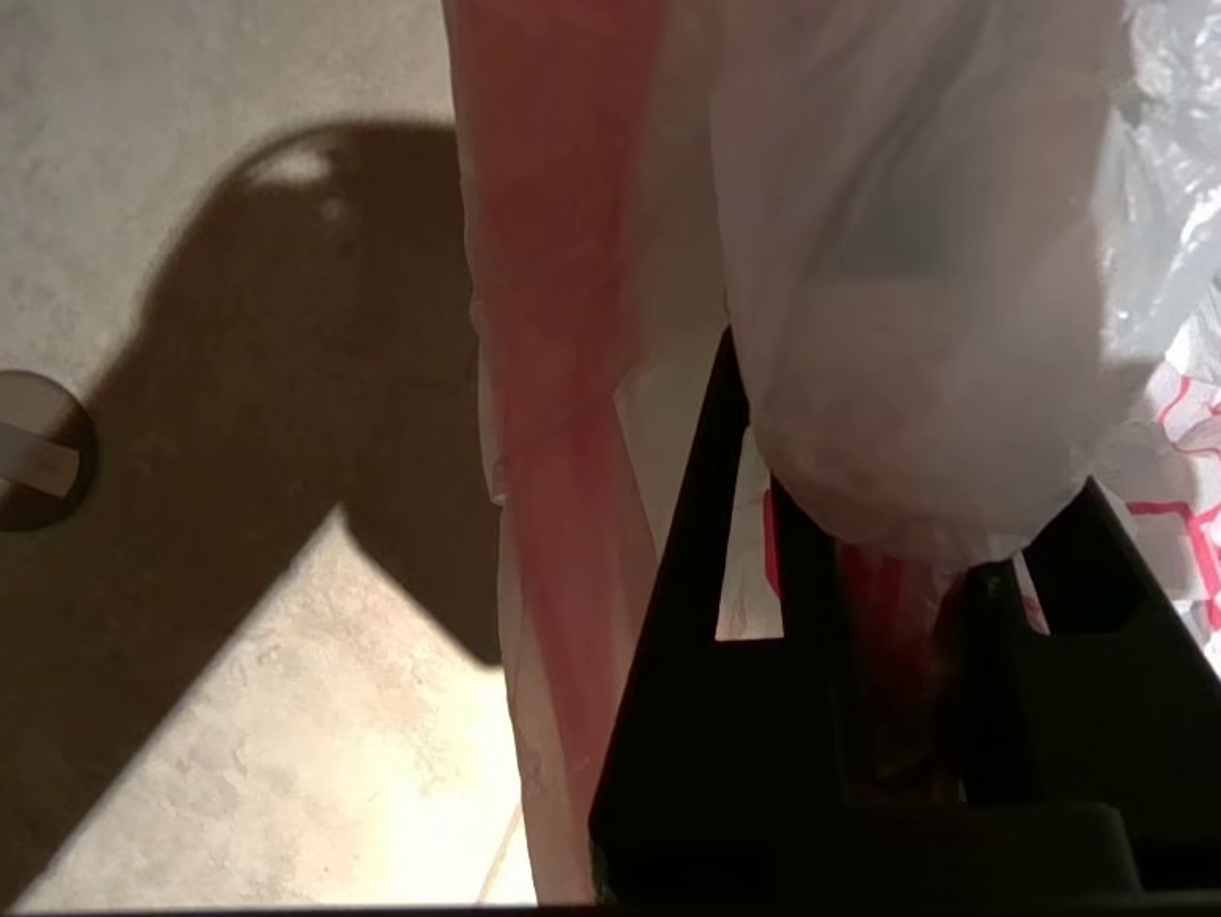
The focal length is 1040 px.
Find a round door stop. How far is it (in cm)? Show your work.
Position in the image: (13, 428)
Opposite edges: (13, 371), (13, 531)
Span in the image = 531 − 371 = 160 px
Actual span ≈ 6.1 cm
Distance = focal length × actual span / span in the image = 1040 × 6.1 / 160 = 39.6 cm
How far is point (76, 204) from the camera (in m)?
0.388
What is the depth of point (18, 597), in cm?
39.2
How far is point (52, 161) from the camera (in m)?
0.387
